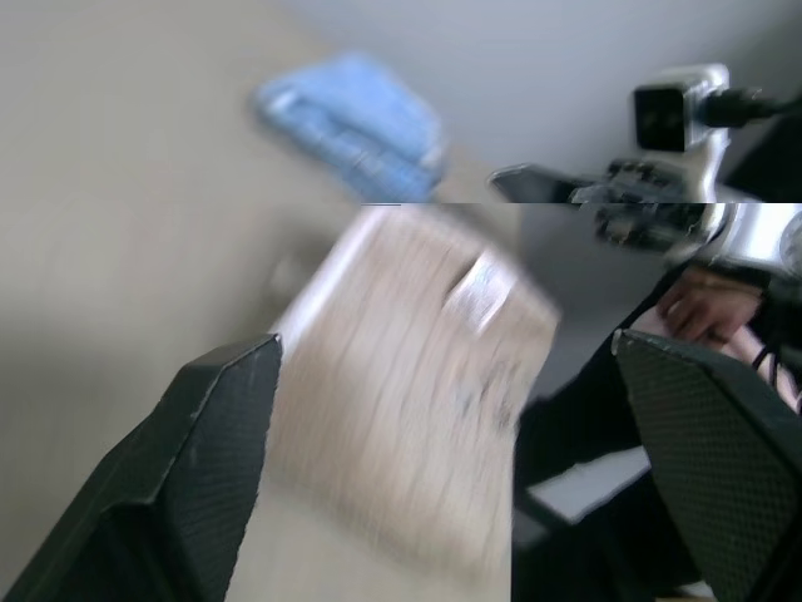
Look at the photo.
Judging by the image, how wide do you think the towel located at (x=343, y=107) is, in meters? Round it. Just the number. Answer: 0.14
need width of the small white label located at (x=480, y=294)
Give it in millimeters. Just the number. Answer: 25
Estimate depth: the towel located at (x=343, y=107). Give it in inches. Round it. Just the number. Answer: 15
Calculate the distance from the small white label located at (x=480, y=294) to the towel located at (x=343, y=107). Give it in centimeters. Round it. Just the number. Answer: 21
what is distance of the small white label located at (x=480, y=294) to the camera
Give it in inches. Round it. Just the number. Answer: 10
